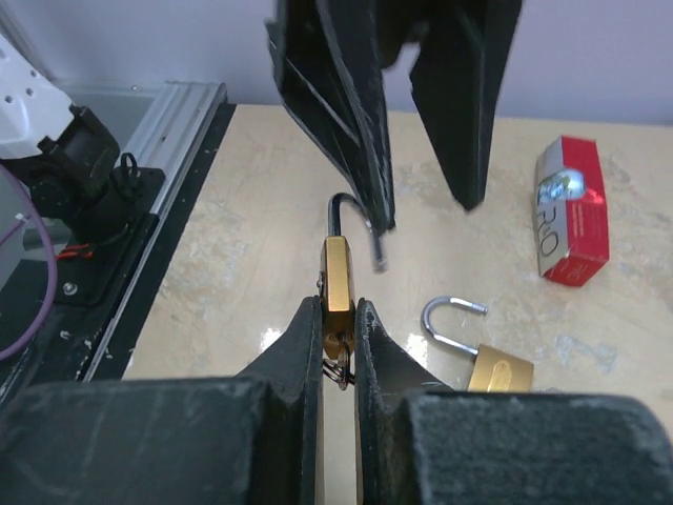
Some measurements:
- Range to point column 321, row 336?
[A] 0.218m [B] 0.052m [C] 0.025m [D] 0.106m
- D
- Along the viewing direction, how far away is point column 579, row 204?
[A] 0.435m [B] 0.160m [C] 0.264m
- A
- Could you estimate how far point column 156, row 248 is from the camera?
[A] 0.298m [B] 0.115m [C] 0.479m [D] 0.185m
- C
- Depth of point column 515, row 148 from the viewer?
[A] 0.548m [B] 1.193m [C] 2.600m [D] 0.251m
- A
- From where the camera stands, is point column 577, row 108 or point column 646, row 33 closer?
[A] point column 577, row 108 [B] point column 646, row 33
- B
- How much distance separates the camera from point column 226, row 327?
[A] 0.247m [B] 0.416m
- B
